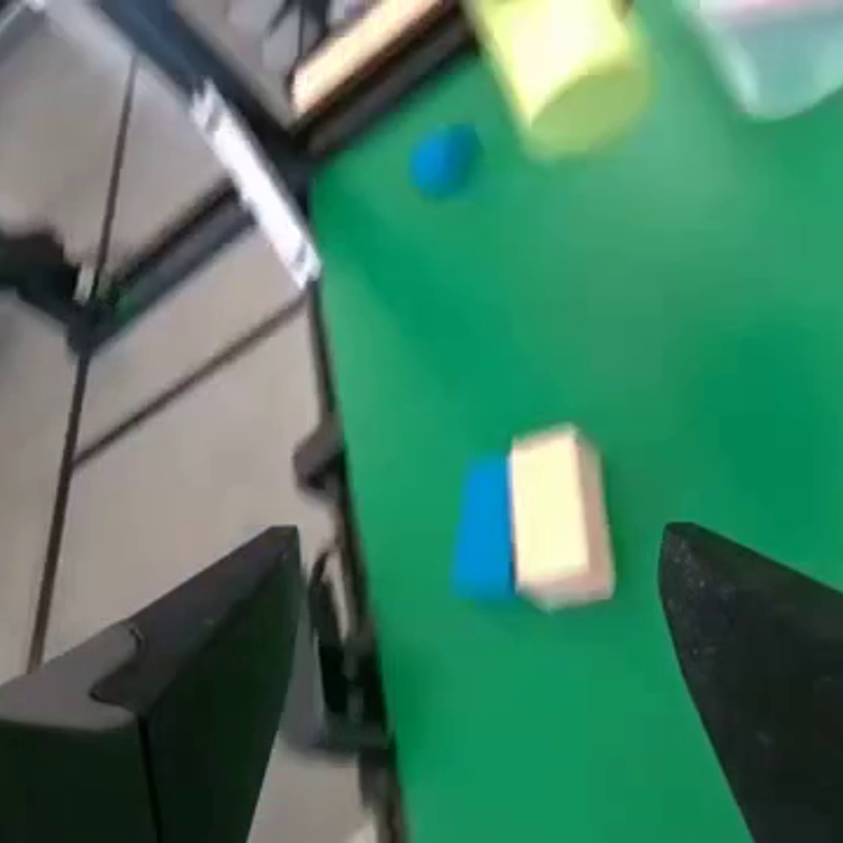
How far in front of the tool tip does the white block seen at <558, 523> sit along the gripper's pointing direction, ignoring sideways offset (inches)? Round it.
6 inches
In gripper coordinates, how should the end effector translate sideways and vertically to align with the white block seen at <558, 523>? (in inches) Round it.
Right: 2 inches, down: 3 inches
